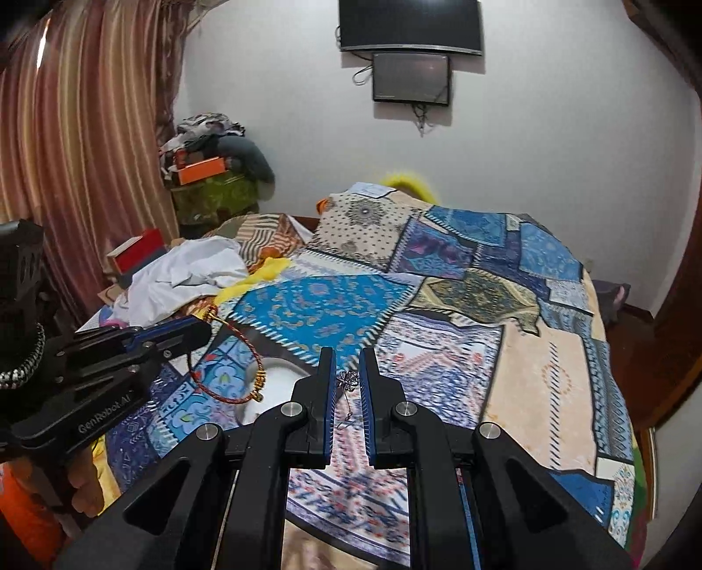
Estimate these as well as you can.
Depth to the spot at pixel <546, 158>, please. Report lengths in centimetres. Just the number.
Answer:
98
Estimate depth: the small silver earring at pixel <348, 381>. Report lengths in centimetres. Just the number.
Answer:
31
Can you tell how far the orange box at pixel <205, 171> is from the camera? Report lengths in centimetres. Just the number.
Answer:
129
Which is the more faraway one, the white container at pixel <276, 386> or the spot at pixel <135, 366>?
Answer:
white container at pixel <276, 386>
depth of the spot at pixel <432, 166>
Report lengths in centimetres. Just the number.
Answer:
129
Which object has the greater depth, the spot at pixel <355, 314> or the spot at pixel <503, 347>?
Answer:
spot at pixel <355, 314>
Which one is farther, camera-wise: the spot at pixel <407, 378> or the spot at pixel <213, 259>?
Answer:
spot at pixel <213, 259>
